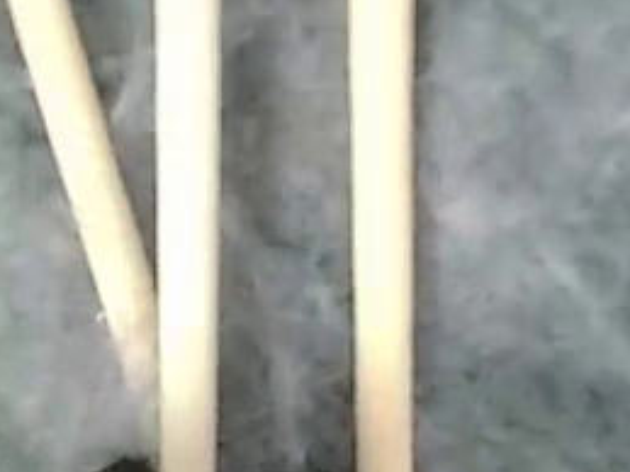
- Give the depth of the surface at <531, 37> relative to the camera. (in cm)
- Looking through the camera, the surface at <531, 37> is about 11.0 centimeters away.
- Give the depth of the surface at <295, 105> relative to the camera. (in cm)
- Looking through the camera, the surface at <295, 105> is about 10.9 centimeters away.
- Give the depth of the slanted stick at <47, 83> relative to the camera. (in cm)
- Looking through the camera, the slanted stick at <47, 83> is about 10.5 centimeters away.
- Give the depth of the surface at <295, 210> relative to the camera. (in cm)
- Looking through the camera, the surface at <295, 210> is about 11.2 centimeters away.
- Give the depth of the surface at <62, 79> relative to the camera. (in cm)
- Looking through the camera, the surface at <62, 79> is about 10.5 centimeters away.
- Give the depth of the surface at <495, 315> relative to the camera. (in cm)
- Looking through the camera, the surface at <495, 315> is about 11.6 centimeters away.
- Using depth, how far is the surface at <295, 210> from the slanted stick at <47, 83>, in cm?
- A string stretched from the surface at <295, 210> to the slanted stick at <47, 83> would measure 2.7 centimeters.
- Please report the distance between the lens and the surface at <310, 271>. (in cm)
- From the lens, the surface at <310, 271> is about 11.3 centimeters away.
